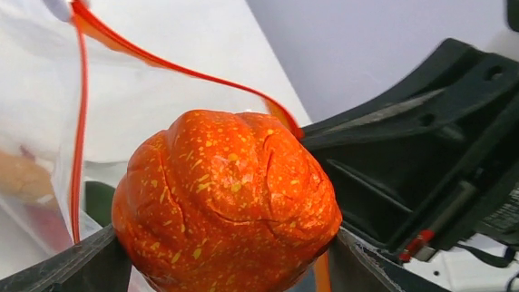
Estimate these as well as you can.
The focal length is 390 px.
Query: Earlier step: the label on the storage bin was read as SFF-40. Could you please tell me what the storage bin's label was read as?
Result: The storage bin's label was read as SFF-40.
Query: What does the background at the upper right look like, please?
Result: A plain, pale grey surface
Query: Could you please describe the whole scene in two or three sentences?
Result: A shiny, lumpy, round orange-red item that looks like a tomato or small pumpkin fills the lower middle of the view, close to the camera. Black mechanical parts with bolts reach in from the right. Behind them is a whitish, sheet-like material with orange edging, and a blurry tan item shows at the left.
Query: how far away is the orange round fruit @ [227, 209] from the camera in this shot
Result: 11.5 centimetres.
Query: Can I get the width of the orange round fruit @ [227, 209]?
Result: 6.5 centimetres.
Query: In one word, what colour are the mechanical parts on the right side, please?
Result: Black
